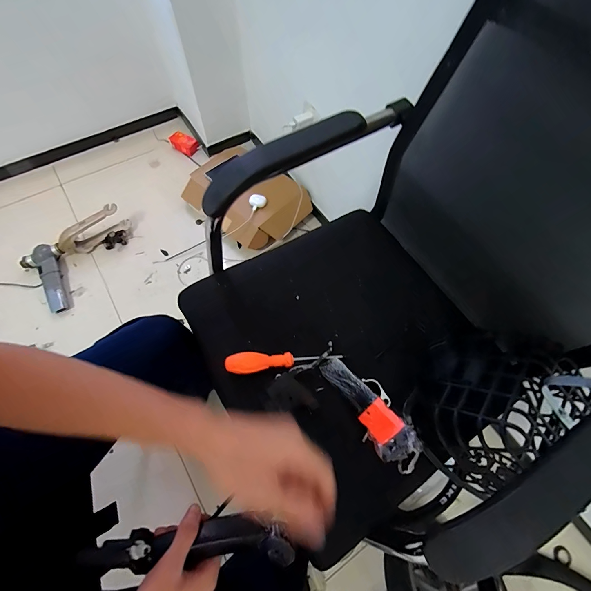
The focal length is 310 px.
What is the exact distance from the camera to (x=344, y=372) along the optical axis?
0.48 metres

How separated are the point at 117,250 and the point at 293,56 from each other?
1.06 meters

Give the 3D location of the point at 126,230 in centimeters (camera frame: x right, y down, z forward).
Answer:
(-61.6, -23.5, 113.7)

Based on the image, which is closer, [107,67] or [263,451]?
[263,451]

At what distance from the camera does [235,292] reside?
574 mm

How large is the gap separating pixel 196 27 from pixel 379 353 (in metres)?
1.37

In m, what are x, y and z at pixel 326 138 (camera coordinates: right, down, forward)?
(0.045, -0.233, 0.464)

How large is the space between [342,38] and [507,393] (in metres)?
1.42

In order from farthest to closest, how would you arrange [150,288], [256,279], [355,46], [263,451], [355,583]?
[355,46], [150,288], [355,583], [256,279], [263,451]

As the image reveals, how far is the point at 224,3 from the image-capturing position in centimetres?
111.4

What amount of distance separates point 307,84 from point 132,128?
0.80 metres

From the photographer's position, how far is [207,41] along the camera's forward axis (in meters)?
1.22

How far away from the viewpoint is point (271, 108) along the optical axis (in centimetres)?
150.5

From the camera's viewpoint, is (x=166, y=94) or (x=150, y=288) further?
(x=166, y=94)

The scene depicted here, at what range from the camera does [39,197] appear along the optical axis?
124.3 cm

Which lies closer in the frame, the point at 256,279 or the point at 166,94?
the point at 256,279

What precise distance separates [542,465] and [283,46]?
1573 millimetres

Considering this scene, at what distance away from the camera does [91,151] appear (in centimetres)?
133.8

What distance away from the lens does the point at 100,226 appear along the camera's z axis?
3.741 feet

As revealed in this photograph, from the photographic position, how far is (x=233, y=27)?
1.19 m

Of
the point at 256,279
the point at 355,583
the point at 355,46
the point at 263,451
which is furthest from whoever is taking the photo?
the point at 355,46

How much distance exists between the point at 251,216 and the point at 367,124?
664mm

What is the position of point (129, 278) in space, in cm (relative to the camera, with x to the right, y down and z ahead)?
(-57.9, -5.9, 108.7)
